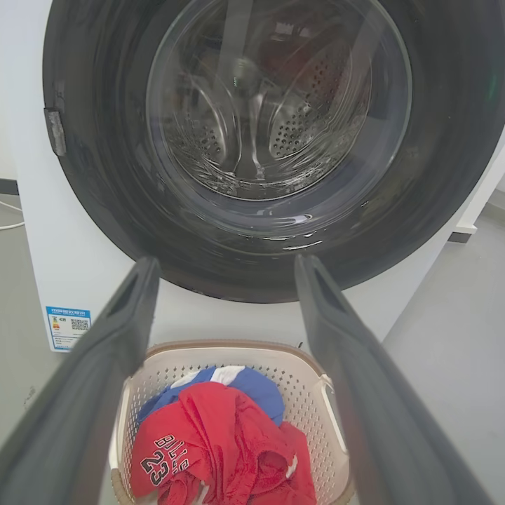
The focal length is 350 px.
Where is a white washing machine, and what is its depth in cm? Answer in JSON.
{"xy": [247, 134], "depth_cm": 44.9}
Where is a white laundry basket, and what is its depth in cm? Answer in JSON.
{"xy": [178, 358], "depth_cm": 53.2}
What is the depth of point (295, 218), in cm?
49.6
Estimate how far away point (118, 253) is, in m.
0.489
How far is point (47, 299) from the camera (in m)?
0.535
